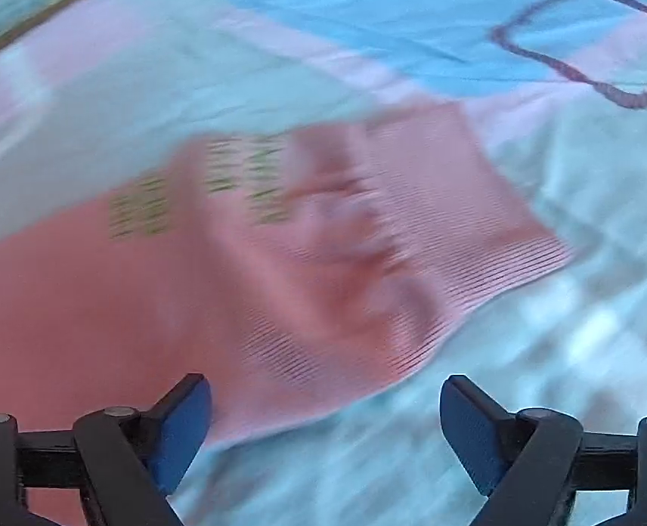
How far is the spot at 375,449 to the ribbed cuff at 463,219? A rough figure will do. 10cm
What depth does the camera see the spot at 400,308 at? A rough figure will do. 20cm
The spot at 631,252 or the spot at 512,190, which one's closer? the spot at 631,252
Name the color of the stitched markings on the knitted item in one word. Green
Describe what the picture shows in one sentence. An open black gripper with blue pads is above a pink knitted garment with a ribbed edge, lying on a light blue, pink and teal patterned cloth.
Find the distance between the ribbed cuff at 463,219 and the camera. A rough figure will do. 22cm
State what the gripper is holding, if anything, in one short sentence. The gripper is open and not holding anything.
